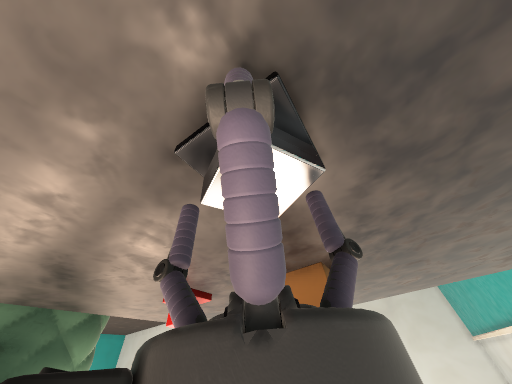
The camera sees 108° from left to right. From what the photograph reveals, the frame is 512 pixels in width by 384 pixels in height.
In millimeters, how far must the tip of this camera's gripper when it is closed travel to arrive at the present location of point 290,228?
139

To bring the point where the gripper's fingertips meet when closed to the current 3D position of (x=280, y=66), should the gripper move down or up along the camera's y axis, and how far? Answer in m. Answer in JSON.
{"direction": "up", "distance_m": 0.064}

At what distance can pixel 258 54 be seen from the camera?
0.108 metres

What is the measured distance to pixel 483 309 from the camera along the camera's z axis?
55.77 inches

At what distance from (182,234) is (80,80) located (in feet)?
0.359

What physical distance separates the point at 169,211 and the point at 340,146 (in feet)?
0.590

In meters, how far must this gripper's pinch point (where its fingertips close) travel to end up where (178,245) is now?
0.067

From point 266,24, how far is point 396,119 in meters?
0.119

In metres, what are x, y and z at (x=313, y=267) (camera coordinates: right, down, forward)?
(0.103, 0.135, 0.335)

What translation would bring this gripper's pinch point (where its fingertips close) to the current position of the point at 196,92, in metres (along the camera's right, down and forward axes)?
(-0.033, -0.051, -0.013)

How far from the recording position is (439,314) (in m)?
2.165

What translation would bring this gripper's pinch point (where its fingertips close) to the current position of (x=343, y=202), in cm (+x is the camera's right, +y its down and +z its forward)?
(10.6, 2.5, 8.4)

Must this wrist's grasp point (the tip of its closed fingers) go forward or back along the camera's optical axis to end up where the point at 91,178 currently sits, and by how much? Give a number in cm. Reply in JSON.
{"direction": "forward", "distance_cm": 2.8}

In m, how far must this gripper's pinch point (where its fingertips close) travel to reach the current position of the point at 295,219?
0.123

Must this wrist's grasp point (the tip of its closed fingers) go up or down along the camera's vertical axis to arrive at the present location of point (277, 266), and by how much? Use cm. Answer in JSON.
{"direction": "down", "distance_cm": 2.9}

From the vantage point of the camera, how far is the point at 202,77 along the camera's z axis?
114mm

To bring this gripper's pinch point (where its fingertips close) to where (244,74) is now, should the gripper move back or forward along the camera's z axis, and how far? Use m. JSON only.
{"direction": "back", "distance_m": 0.056}

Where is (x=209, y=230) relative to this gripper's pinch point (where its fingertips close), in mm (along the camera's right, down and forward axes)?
(-53, 61, 100)

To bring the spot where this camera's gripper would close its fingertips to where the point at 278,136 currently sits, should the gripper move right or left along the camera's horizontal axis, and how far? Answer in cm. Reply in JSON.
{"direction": "right", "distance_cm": 1.9}

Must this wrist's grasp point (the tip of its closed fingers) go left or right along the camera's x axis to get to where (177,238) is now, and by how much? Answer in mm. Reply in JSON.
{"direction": "left", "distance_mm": 48}
